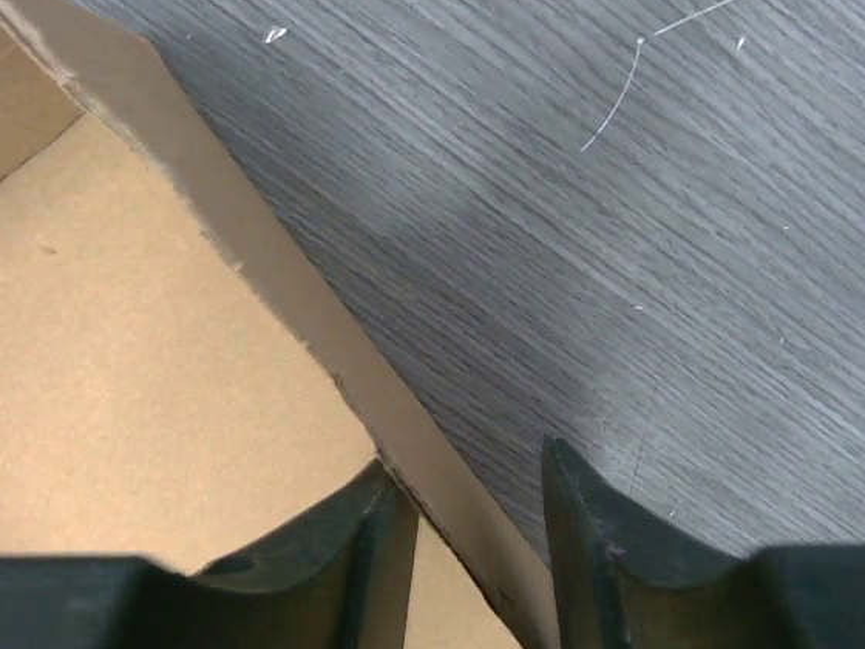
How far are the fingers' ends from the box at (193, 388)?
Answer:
Around 7.8 centimeters to the box at (193, 388).
